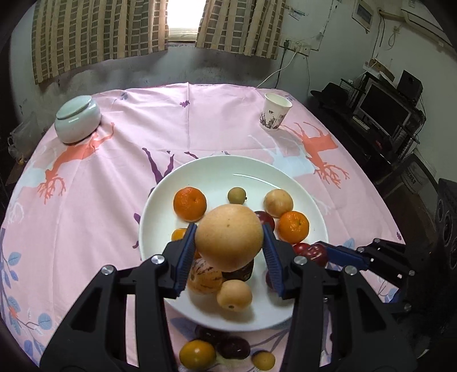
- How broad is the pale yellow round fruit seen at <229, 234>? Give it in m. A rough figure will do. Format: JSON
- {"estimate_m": 0.04}
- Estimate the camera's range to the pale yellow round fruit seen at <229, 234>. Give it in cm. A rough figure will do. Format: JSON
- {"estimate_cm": 10}
